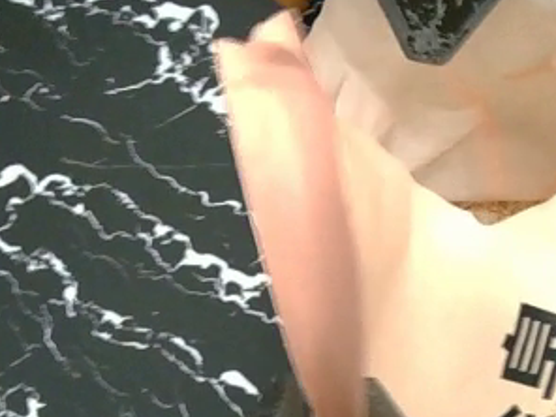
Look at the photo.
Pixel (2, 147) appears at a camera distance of 54.6 centimeters.
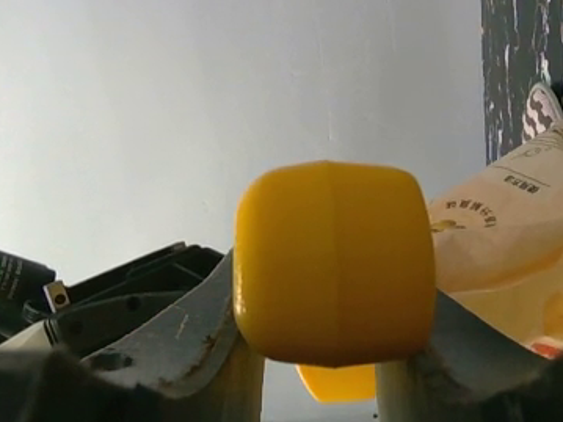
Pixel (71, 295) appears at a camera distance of 36.5 centimeters.
